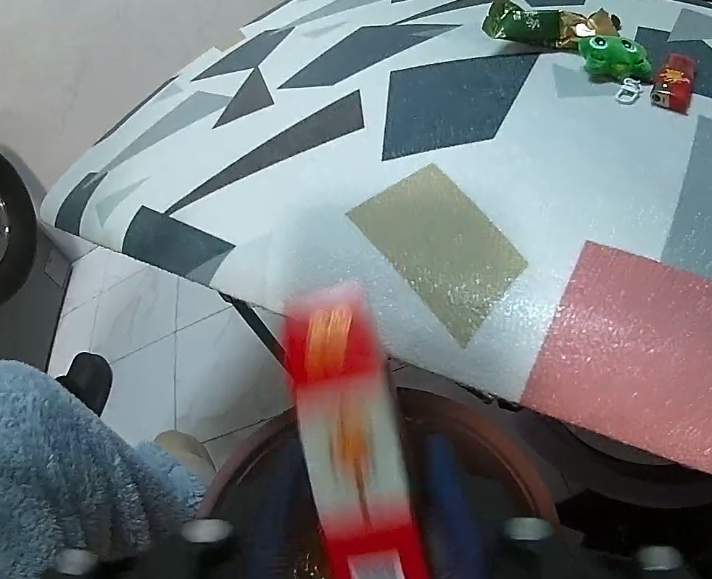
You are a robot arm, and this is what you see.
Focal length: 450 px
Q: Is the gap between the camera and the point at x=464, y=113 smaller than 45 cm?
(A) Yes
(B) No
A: A
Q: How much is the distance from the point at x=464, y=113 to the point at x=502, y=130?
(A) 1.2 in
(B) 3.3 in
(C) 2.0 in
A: A
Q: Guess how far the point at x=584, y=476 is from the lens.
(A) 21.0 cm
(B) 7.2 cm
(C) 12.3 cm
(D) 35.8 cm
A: D
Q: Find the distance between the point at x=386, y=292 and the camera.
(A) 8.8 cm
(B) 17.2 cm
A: B
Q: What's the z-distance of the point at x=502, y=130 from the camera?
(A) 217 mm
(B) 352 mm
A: A
